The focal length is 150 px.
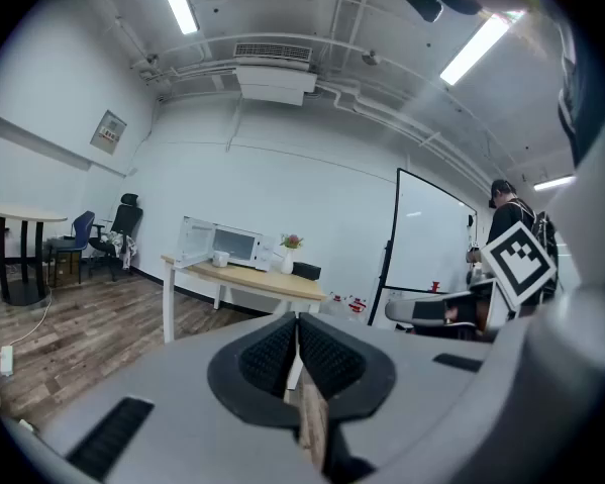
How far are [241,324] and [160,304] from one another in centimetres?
209.5

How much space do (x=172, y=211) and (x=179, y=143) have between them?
113.3 cm

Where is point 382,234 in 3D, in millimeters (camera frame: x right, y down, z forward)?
(1096, -93, 1972)

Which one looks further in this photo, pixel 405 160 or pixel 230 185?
pixel 405 160

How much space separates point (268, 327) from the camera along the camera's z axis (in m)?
0.084

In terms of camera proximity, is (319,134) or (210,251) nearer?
(210,251)

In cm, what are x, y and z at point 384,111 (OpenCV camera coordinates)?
(107.6, -167.6, 147.6)

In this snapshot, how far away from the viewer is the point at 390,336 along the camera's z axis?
7.0 cm

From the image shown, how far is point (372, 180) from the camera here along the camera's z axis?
1988mm

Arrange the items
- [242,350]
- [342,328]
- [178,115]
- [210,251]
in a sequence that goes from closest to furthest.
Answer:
[242,350]
[342,328]
[210,251]
[178,115]

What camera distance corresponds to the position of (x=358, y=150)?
1.991m

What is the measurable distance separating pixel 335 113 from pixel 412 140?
1.471 meters

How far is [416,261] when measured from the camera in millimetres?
1043

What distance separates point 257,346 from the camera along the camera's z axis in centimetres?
6.6

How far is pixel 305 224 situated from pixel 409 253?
1.184m

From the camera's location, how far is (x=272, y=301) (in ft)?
6.075

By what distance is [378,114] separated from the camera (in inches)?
61.39

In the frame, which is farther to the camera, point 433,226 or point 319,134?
point 319,134

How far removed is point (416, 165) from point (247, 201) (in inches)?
108.42

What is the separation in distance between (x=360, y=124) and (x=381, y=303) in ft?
8.702

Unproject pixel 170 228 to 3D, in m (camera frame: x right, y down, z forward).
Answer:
(-1.841, -0.174, 1.716)

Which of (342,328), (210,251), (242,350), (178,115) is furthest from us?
(178,115)

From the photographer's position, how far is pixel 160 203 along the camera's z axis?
169.9 cm
